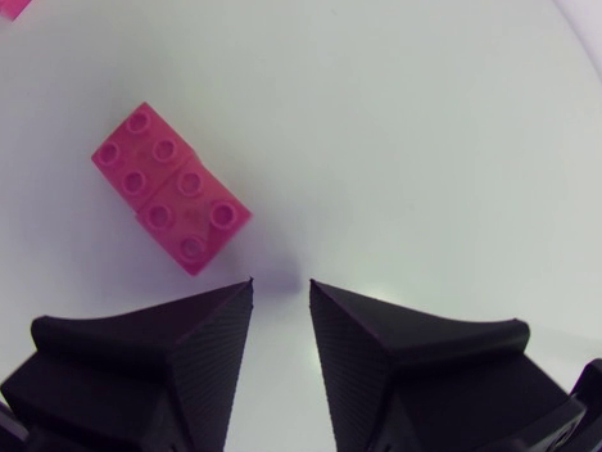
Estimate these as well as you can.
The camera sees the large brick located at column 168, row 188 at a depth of 9 centimeters.
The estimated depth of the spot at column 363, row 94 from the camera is 13 centimeters.
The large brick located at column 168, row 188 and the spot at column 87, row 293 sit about 7 centimeters from each other.
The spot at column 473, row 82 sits 15 centimeters from the camera.
